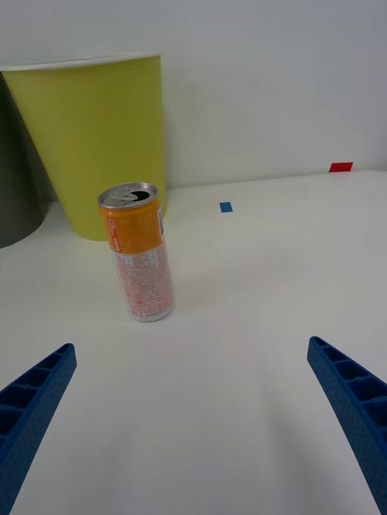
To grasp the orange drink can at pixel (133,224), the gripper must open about 45 millimeters.
